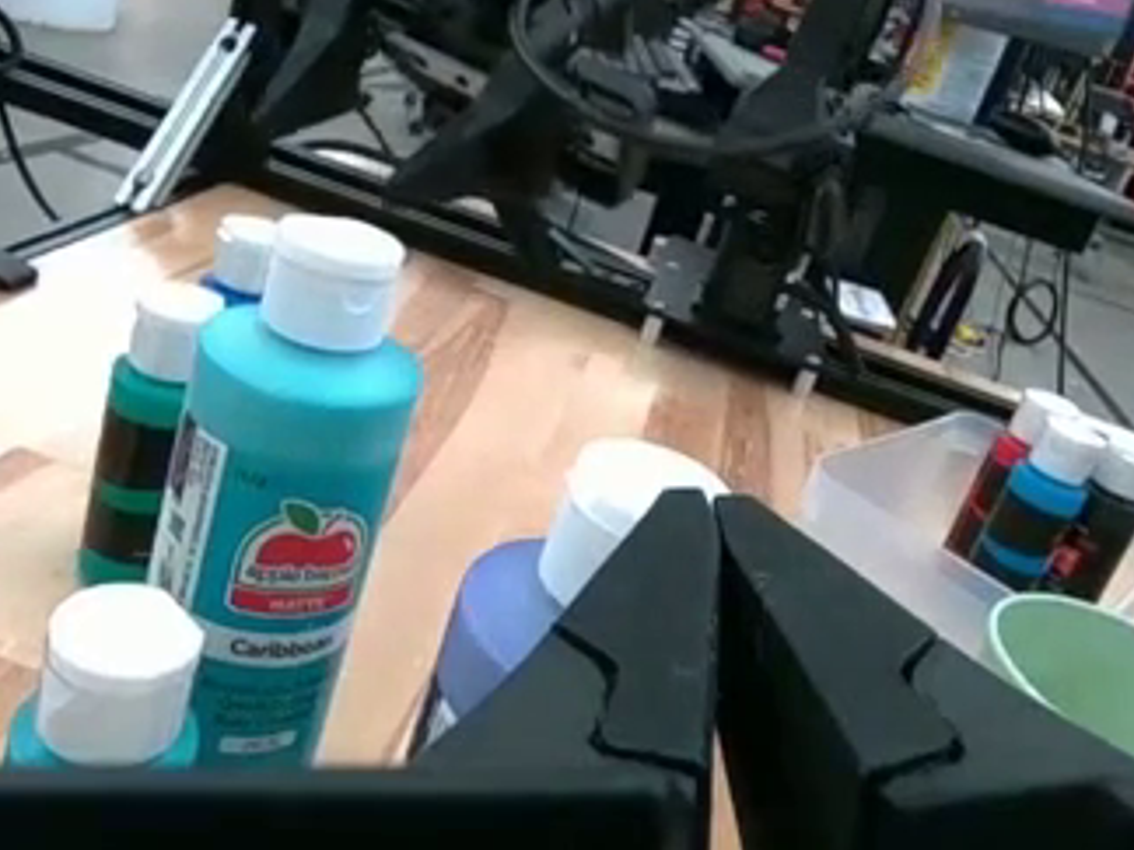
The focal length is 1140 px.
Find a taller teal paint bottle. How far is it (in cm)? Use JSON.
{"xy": [306, 379], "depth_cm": 23.7}
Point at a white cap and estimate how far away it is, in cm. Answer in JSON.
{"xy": [120, 631], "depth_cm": 20.7}
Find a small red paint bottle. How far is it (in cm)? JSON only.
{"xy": [1044, 404], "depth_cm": 53.9}
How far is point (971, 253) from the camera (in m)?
1.447
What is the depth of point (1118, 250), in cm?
507.5
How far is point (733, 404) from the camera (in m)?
0.696
